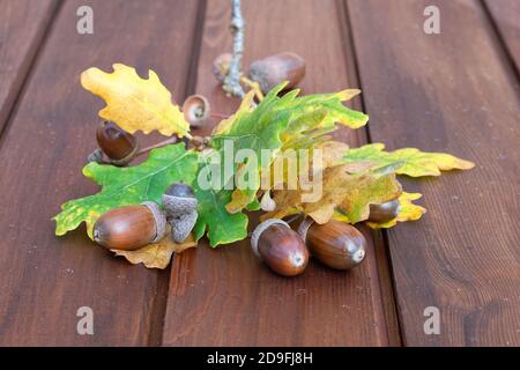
Query: Quick question, how long is the acorn @ <130, 227>? No need to be exact. Use a full sentence.
Result: The longest side of the acorn @ <130, 227> is approximately 31mm.
Query: What's the end-to-end length of the acorn cap @ <157, 220>? No need to be exact. Use a full sentence.
Result: Judging from the image, the acorn cap @ <157, 220> is about 17mm long.
Query: Is the breadth of the acorn @ <130, 227> smaller than 40mm?
Result: yep
Query: Let me know the depth of the green oak leaf @ <282, 128>. No need to be exact. Use a full sentence.
Result: The photo places the green oak leaf @ <282, 128> at a depth of 460mm.
Query: Say how far the acorn @ <130, 227> is from the oak leaf @ <128, 185>. No need to be exact. Use a full sentence.
Result: The acorn @ <130, 227> and the oak leaf @ <128, 185> are 33mm apart.
